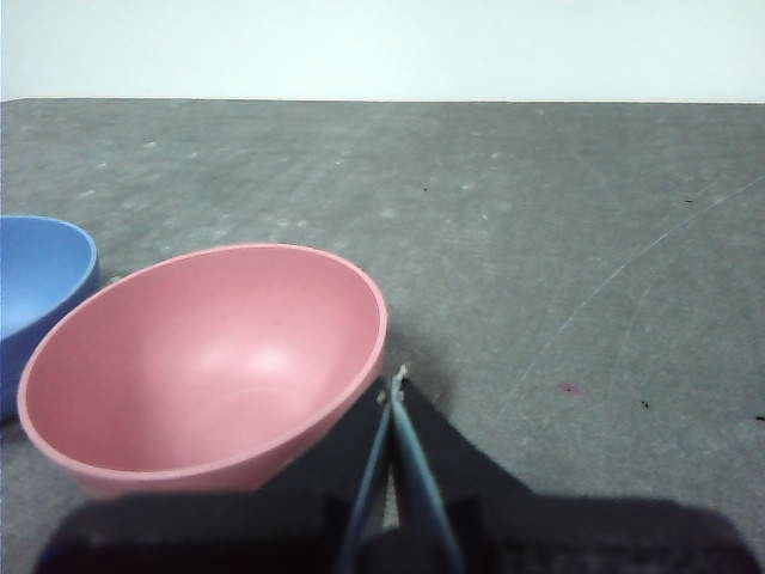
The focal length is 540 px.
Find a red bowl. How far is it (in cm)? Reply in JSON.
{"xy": [208, 360], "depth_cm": 29.5}
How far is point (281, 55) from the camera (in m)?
0.781
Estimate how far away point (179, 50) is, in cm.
81.3
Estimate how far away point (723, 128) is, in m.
0.599
